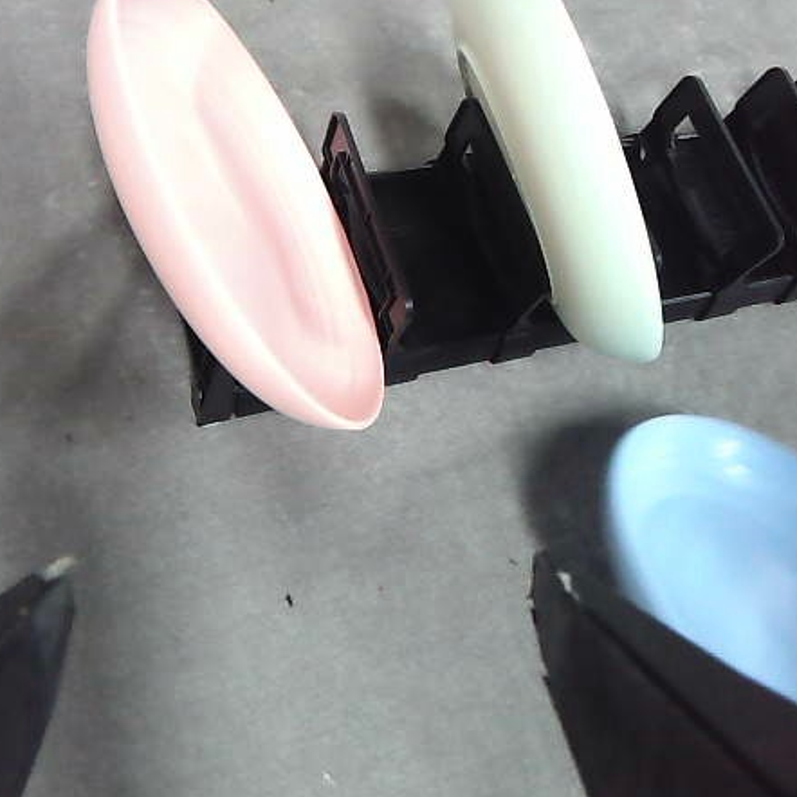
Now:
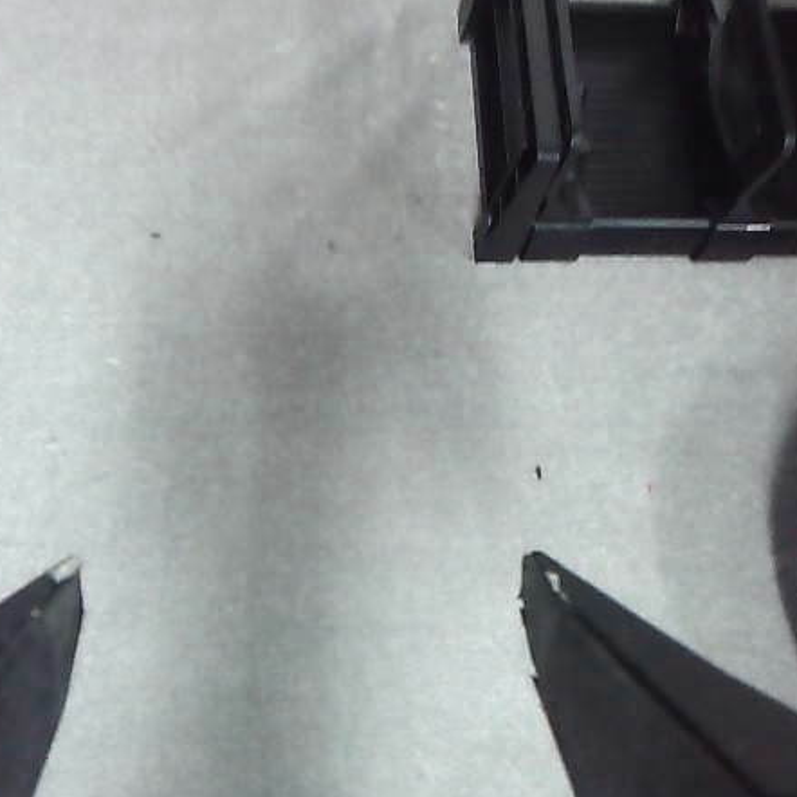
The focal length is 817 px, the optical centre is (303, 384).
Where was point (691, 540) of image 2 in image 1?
[421, 624]
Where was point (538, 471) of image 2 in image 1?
[288, 599]
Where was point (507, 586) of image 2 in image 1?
[281, 710]
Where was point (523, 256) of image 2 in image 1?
[238, 414]
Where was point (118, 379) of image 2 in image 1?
out of view
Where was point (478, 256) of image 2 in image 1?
[201, 420]
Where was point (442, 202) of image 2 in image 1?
[163, 379]
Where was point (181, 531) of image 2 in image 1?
out of view
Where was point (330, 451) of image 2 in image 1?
[103, 632]
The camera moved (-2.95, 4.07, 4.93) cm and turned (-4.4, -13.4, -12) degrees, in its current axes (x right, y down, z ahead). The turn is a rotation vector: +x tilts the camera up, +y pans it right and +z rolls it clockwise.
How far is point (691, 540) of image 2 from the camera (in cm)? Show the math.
Match in image 1: (421, 624)
Lens distortion: small
Corrected for the turn = (421, 624) rotated by (4.4, 13.4, 12) degrees = (571, 609)
Shift in x = 571 - 691 = -120 px
Pixels from centre = 571 - 303 = 268 px
Depth = (focal length * move right - pixels from centre * move ahead) / shift = (817 * (-2.95) - 268 * 4.93) / (-120) = (-2410.15 - 1321.24) / (-120) = -3731.39 / (-120) = 31.1 cm
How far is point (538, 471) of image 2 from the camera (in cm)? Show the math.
Match in image 1: (288, 599)
Lens distortion: small
Corrected for the turn = (288, 599) rotated by (4.4, 13.4, 12) degrees = (441, 549)
Shift in x = 441 - 538 = -97 px
Pixels from centre = 441 - 303 = 138 px
Depth = (focal length * move right - pixels from centre * move ahead) / shift = (817 * (-2.95) - 138 * 4.93) / (-97) = (-2410.15 - 680.34) / (-97) = -3090.49 / (-97) = 31.9 cm
